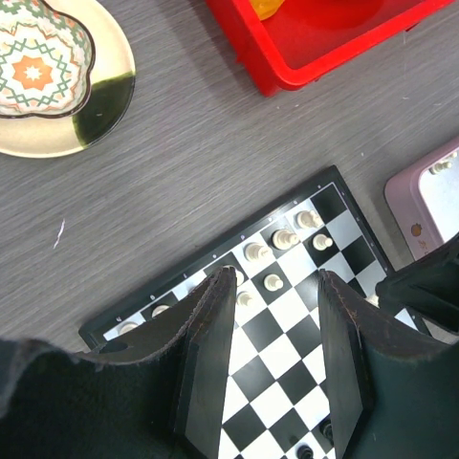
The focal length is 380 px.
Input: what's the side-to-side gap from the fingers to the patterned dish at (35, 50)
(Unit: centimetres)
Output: 19.4 centimetres left.
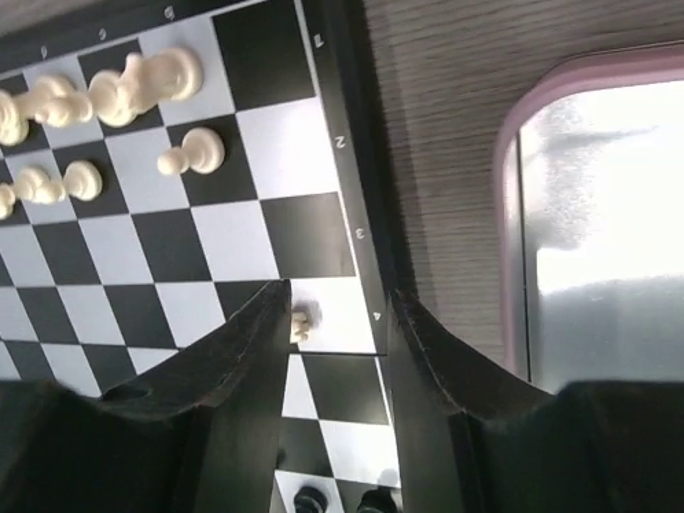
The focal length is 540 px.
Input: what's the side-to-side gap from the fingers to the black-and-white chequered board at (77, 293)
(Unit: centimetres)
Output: 12.4 centimetres left.
